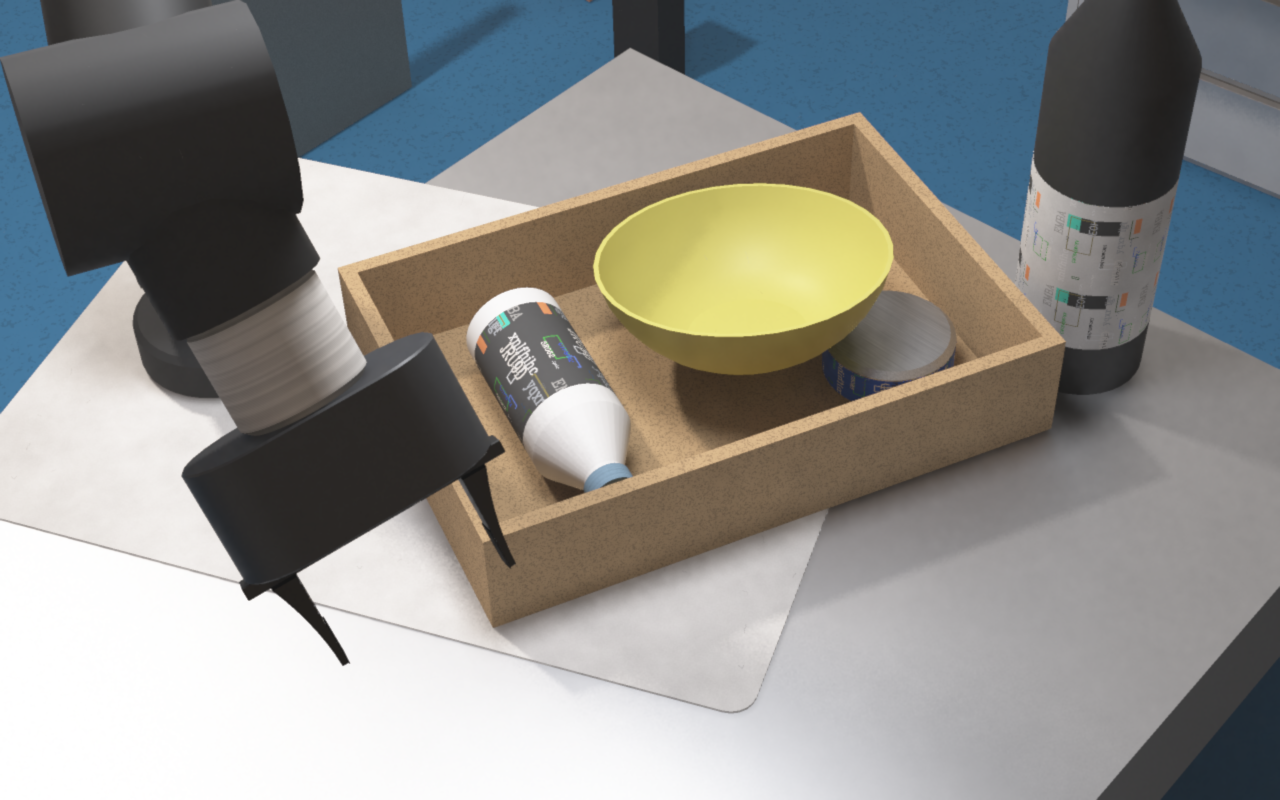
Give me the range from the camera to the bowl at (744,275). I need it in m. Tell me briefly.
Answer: Estimated at 1.3 meters.
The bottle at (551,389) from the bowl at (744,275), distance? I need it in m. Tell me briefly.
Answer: Around 0.2 meters, point to point.
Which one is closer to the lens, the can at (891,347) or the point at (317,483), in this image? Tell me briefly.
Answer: The point at (317,483) sits closer.
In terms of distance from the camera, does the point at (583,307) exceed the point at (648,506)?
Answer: yes
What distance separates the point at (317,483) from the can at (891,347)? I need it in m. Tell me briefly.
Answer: roughly 0.6 meters
